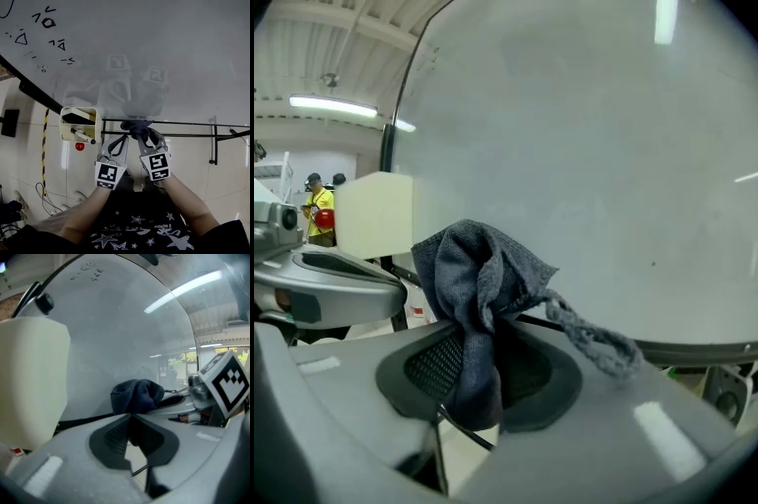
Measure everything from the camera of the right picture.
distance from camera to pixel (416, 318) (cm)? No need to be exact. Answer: 103 cm
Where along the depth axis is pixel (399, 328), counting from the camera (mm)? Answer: 286 mm
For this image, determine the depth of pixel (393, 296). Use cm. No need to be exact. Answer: 9 cm
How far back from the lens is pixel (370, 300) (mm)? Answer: 70 mm
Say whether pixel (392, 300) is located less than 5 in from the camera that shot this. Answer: Yes
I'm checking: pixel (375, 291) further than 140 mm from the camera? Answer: No
